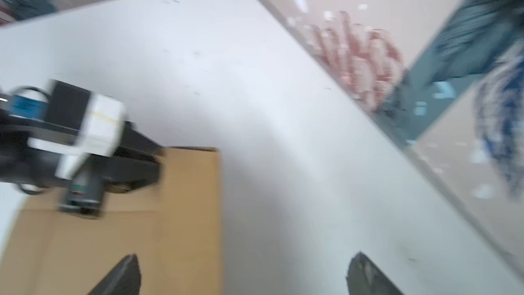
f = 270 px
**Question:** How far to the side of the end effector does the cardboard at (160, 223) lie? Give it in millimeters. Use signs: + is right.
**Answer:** -68

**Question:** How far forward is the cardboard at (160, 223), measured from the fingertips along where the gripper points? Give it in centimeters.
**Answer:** 9.2

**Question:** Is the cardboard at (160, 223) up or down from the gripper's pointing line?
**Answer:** down

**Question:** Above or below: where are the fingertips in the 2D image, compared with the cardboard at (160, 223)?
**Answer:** below

